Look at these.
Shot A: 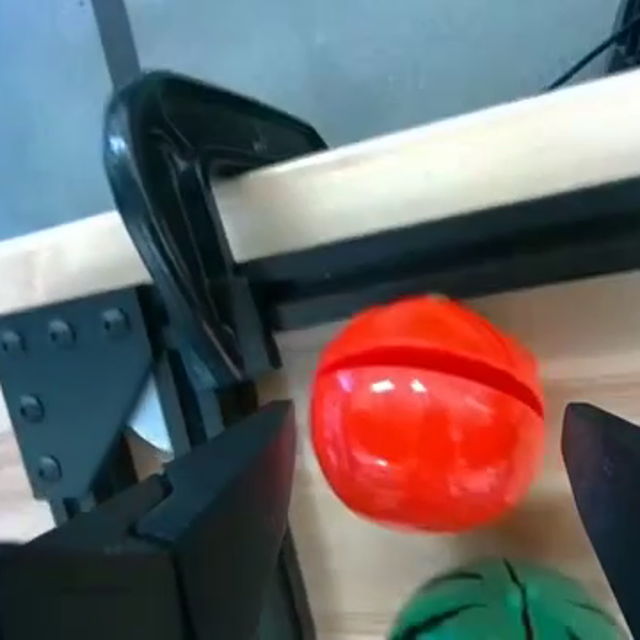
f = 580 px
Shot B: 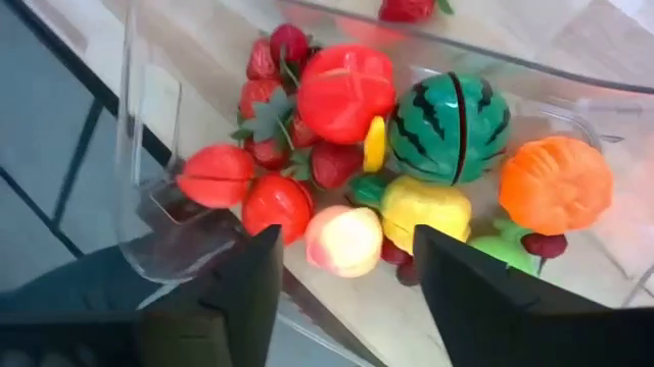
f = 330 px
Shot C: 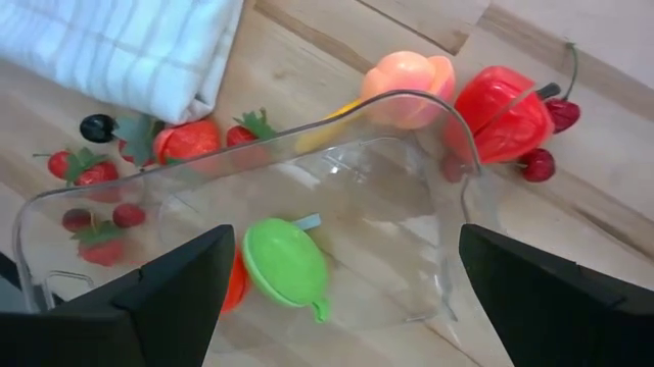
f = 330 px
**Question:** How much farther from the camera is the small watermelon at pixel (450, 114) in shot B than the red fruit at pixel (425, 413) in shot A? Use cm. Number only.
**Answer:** 3.9

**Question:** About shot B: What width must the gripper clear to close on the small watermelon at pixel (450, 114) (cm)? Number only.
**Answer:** 5.6

